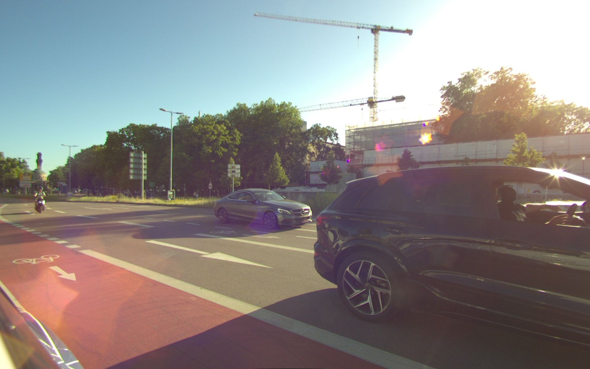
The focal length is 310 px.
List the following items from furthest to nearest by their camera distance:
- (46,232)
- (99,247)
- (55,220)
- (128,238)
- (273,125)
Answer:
(273,125), (55,220), (46,232), (128,238), (99,247)

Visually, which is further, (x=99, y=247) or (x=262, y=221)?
(x=262, y=221)

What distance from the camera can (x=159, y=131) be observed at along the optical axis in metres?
77.1

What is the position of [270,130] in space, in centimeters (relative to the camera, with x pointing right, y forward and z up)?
(-503, 7924, 1334)

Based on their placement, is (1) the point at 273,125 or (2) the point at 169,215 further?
(1) the point at 273,125

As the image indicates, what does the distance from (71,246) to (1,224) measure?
946cm

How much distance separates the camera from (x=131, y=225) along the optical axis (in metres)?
12.6

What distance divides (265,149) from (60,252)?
66.2m

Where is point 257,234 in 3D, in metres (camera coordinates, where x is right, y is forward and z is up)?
(-1.05, 9.73, -1.57)

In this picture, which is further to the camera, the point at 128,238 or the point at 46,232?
the point at 46,232

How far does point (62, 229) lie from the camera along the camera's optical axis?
11.6 meters

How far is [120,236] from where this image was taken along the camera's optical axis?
9.95m

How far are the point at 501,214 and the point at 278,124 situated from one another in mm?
78680

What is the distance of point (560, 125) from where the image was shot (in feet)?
184

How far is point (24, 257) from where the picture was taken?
6857mm

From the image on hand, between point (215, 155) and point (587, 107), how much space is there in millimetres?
67236

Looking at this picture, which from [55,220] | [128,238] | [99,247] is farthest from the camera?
[55,220]

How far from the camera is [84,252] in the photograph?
7.23 metres

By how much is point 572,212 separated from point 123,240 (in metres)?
9.88

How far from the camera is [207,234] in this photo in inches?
393

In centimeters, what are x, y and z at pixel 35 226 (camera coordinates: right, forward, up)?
(-1053, 1267, -174)

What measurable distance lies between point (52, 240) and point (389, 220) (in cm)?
995

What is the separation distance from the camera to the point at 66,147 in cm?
4840
